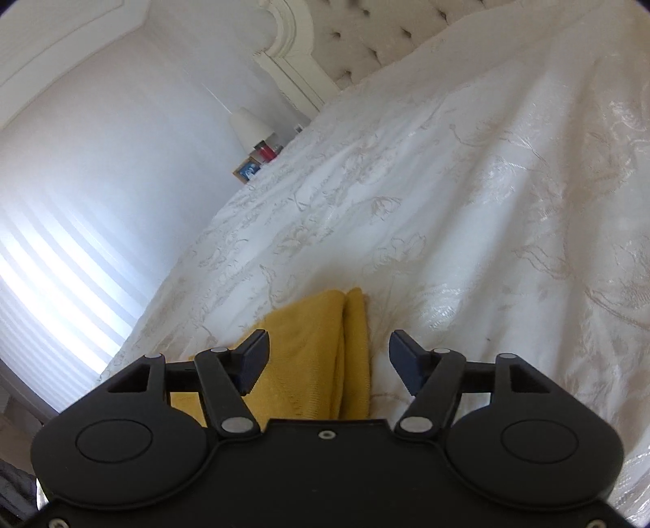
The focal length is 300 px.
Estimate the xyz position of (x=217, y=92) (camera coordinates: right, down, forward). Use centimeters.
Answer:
(-70.6, -110.7, 161.2)

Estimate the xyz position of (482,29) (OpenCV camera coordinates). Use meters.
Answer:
(0.339, -0.522, 0.446)

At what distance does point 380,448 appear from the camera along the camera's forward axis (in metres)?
0.049

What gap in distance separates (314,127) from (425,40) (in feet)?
1.706

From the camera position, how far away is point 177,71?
57.68 inches

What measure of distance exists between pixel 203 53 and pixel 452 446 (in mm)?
2017

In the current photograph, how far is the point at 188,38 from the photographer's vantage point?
4.455ft

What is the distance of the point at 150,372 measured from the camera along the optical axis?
7.4 centimetres

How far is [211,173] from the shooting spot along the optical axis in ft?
5.377

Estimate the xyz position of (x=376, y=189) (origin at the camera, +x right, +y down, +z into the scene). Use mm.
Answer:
(56, -91, 348)

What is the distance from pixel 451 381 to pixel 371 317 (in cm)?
15.3

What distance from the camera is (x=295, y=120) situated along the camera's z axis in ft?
5.071

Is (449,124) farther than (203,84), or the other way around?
(203,84)

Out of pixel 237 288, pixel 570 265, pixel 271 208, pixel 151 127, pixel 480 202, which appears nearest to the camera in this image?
pixel 570 265

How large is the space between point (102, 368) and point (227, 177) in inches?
51.74

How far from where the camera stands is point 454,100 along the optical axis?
0.331m

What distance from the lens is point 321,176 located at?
18.72 inches

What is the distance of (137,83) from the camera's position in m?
1.315

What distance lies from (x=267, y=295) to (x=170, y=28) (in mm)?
2045

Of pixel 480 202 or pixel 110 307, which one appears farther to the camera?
pixel 110 307

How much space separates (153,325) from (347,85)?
1155 millimetres

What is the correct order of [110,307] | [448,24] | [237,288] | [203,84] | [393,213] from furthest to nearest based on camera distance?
[203,84] > [110,307] > [448,24] > [237,288] > [393,213]

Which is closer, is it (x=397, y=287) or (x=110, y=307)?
(x=397, y=287)
